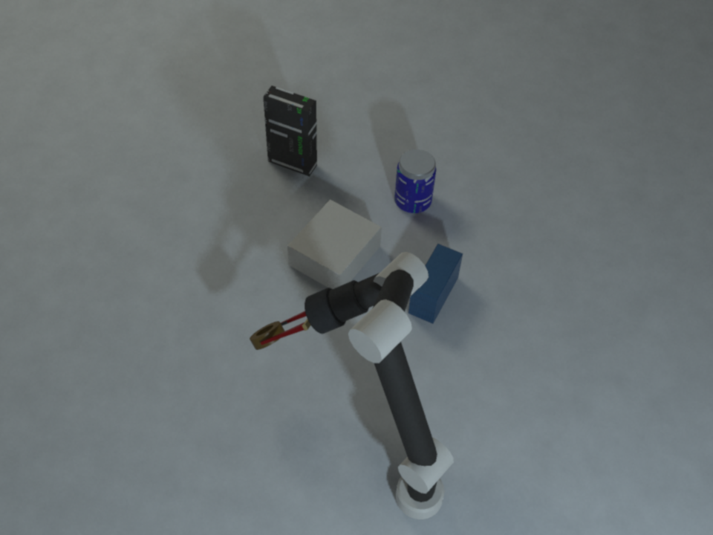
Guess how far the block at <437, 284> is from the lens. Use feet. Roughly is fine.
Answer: 5
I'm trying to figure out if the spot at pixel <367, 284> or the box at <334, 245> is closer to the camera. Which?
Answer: spot at pixel <367, 284>
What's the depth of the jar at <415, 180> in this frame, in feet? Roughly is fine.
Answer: 6
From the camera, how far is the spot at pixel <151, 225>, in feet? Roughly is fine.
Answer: 6
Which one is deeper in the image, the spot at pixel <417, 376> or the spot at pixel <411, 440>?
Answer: spot at pixel <417, 376>
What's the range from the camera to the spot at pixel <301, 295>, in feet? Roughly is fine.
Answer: 6
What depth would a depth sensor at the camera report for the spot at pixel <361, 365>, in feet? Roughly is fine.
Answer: 5
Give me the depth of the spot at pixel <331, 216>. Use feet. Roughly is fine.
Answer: 6
